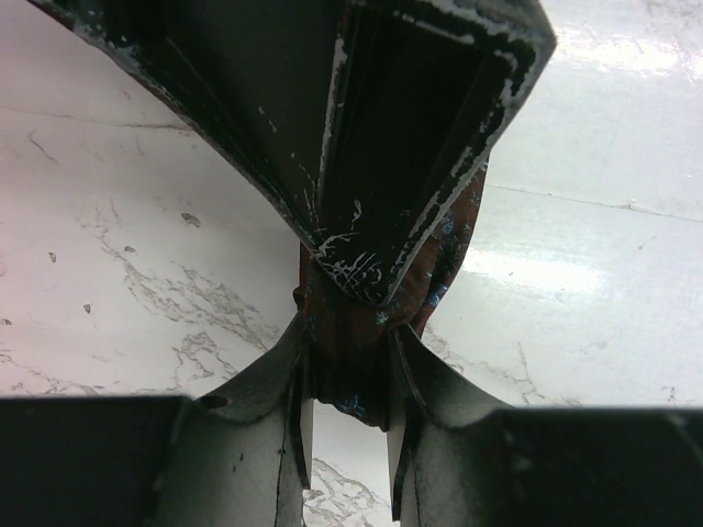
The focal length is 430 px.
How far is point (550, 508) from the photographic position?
33 millimetres

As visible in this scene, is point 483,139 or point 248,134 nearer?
point 483,139

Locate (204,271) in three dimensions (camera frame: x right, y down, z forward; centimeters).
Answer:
(-5.6, 0.2, 15.8)

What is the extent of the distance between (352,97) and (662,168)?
116mm

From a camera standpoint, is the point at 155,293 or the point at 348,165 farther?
the point at 155,293

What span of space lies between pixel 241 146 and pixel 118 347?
5.00 inches

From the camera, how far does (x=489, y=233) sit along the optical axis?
144 mm

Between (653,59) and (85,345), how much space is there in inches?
8.76

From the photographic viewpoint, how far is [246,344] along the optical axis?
16.6cm

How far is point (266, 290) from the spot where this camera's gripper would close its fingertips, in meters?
0.04

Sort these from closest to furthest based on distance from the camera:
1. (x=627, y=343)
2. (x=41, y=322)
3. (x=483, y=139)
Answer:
1. (x=483, y=139)
2. (x=627, y=343)
3. (x=41, y=322)

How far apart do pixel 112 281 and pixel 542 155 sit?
0.16m

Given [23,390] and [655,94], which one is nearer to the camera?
[655,94]

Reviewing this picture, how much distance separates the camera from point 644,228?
139 millimetres

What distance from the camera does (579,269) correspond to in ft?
0.48

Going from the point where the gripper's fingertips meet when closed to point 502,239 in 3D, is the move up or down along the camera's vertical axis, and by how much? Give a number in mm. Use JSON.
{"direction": "up", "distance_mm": 27}

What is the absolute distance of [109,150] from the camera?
14.7 cm

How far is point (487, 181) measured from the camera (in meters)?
0.14

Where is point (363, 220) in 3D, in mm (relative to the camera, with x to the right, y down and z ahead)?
(1, -10, 91)

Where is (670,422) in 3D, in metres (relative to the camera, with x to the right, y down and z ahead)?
(0.025, 0.012, 0.034)

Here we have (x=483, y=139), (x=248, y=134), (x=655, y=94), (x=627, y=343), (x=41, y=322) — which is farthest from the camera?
(x=41, y=322)

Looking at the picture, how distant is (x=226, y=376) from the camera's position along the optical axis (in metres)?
0.17

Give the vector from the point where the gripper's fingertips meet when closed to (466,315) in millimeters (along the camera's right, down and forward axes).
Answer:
(40, -1, 5)

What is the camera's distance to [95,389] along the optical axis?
181 mm

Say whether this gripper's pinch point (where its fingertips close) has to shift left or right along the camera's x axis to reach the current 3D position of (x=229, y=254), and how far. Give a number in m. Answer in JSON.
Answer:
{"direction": "left", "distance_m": 0.045}

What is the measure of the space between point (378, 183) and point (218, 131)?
0.03 metres

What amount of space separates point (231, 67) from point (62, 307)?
0.14 m
